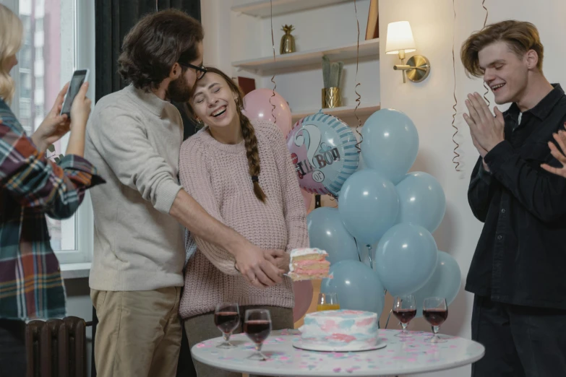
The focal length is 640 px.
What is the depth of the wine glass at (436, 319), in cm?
178.5
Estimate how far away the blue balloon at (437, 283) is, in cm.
287.7
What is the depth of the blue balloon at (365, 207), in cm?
276.4
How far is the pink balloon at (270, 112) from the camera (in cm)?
329.3
